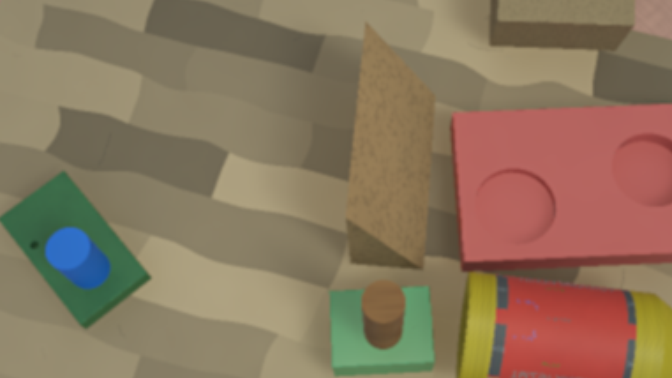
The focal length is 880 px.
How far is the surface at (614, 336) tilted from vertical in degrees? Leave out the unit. 85
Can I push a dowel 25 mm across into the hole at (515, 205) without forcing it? Yes.
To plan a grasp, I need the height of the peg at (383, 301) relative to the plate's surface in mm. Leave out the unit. 66
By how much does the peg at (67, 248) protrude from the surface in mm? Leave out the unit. 41
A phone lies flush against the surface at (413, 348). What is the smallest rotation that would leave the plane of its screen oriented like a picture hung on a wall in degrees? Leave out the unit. 90
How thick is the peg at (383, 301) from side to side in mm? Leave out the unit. 23
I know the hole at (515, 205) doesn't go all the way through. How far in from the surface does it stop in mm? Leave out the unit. 7
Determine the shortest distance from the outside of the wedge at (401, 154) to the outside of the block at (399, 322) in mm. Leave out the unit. 19
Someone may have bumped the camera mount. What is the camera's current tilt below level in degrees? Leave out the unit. 68
